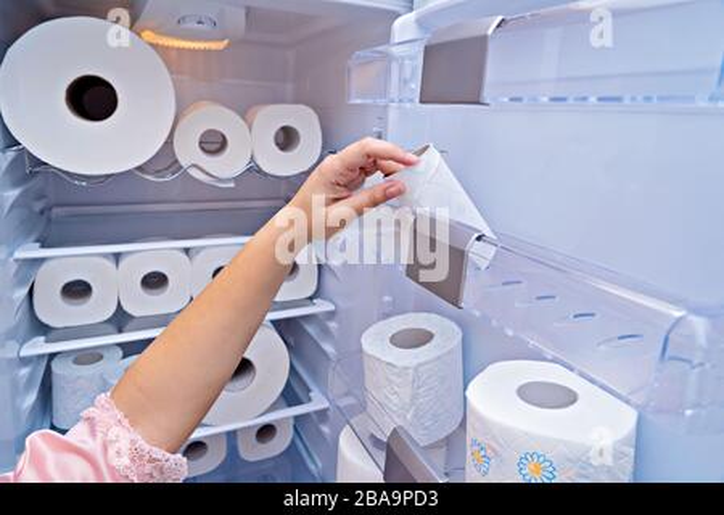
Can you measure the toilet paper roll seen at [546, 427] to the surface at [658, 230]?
0.162 meters
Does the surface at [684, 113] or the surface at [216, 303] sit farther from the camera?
The surface at [216, 303]
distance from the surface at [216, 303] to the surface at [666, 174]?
0.352 meters
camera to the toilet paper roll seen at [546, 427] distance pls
0.492 meters
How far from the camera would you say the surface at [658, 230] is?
0.483 meters
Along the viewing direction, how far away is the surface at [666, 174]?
0.474 meters
